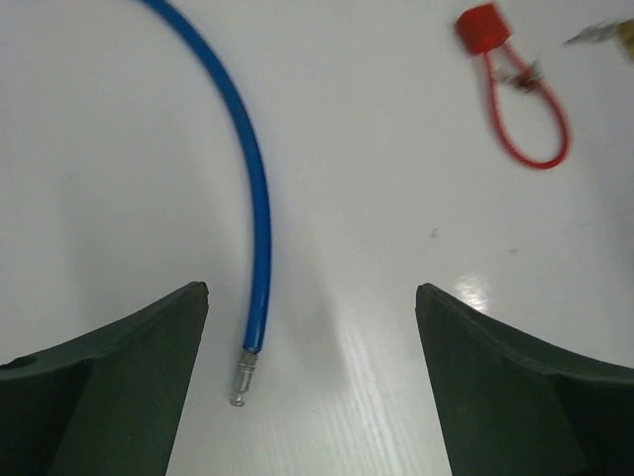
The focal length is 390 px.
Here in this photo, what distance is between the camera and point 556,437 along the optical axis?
0.065 meters

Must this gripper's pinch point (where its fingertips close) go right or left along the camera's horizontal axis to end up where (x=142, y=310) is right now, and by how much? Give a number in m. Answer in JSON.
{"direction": "left", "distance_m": 0.048}

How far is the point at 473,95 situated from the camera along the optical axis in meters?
0.302

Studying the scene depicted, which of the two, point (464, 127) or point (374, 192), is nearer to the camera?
point (374, 192)

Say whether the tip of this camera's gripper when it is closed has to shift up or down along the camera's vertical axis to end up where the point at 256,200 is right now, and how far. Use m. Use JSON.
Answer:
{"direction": "up", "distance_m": 0.047}

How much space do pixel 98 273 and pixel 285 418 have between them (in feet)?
0.487

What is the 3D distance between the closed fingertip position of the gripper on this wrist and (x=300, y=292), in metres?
0.105

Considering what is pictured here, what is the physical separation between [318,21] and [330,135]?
9.8 cm

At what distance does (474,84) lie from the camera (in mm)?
304

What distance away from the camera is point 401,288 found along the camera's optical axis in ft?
0.860

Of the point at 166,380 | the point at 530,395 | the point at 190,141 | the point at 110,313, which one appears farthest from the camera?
the point at 190,141

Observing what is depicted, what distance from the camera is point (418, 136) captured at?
288mm

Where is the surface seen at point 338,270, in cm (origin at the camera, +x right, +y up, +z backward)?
(1.3, -1.8, -26.0)

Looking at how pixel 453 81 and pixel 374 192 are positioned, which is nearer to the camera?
pixel 374 192

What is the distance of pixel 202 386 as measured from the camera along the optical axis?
0.769 ft

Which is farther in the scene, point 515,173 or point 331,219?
point 515,173

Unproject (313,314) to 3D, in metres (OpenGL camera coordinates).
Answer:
(-0.004, -0.046, -0.251)

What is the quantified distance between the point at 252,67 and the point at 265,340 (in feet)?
0.645

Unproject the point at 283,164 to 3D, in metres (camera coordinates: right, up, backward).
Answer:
(-0.025, 0.056, -0.271)

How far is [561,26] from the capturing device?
1.076 ft

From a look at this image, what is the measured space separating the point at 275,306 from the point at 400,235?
0.325ft

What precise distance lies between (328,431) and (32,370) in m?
0.201

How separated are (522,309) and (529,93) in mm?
175

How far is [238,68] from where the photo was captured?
283mm

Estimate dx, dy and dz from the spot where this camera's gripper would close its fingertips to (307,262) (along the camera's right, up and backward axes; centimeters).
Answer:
(-0.4, 0.6, -10.9)

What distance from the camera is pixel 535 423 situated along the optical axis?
7.1cm

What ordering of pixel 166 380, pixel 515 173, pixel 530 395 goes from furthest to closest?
pixel 515 173 → pixel 166 380 → pixel 530 395
